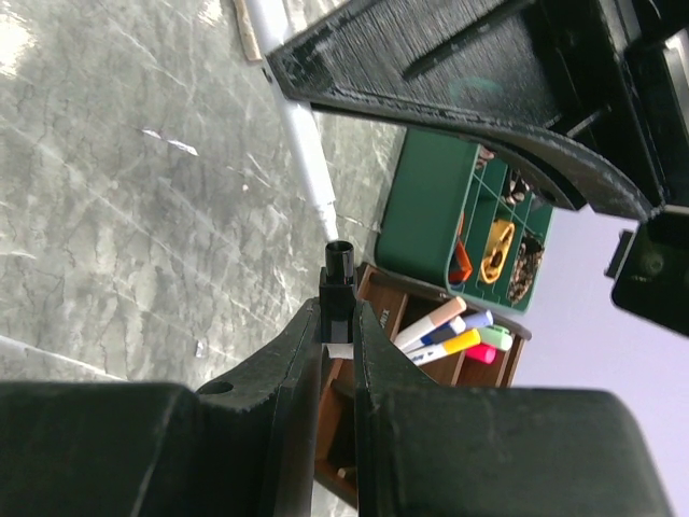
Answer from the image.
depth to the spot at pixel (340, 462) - 380 mm
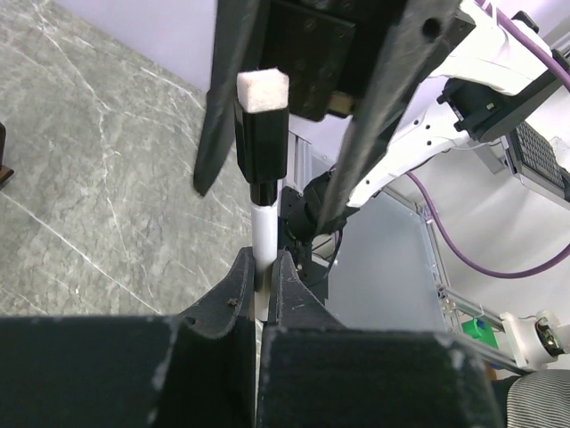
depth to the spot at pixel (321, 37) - 156 mm
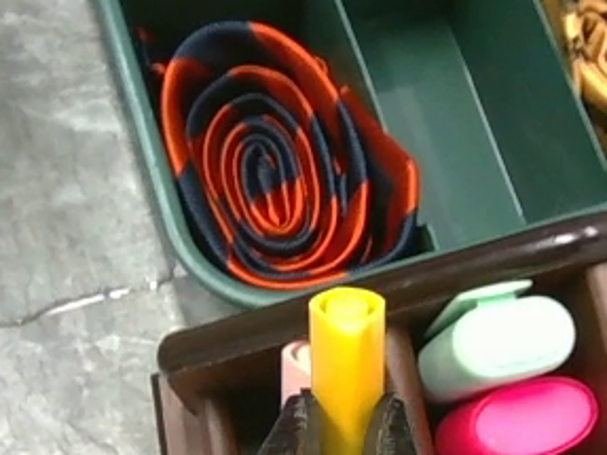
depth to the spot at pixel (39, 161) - 299 mm
